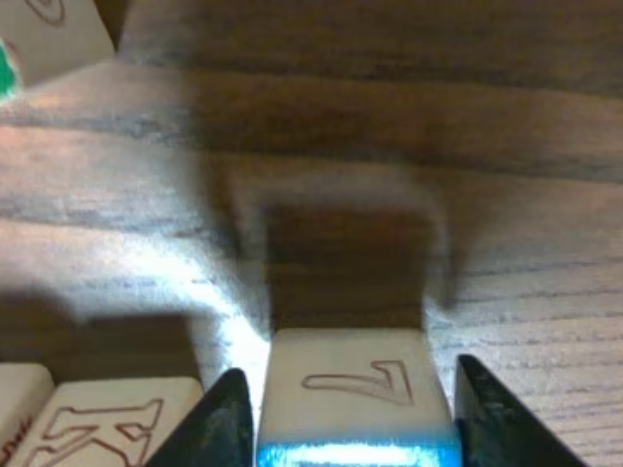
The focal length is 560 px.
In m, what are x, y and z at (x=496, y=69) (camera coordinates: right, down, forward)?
(0.030, -0.027, 0.088)

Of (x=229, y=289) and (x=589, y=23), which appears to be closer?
(x=589, y=23)

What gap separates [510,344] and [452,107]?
0.050 meters

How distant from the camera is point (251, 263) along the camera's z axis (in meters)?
0.104

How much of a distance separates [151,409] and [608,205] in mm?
91

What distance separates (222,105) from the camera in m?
0.092

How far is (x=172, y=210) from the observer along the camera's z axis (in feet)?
0.327

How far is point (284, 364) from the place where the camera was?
9.8 cm

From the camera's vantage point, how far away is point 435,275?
0.104 metres

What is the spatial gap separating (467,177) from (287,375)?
0.150ft

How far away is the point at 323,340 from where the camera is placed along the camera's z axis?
105mm

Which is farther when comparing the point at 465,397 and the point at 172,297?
the point at 172,297

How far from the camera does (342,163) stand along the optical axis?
0.313 ft

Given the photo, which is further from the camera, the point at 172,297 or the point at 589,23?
the point at 172,297

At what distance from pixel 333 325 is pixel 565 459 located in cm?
5.3

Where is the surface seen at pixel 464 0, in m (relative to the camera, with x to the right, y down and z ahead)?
(0.024, -0.036, 0.084)

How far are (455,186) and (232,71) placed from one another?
43 mm

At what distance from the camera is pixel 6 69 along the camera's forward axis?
0.200ft

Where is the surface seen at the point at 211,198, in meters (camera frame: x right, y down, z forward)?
(-0.017, -0.006, 0.099)

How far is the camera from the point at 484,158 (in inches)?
3.71

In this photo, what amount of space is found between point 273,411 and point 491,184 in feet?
0.172
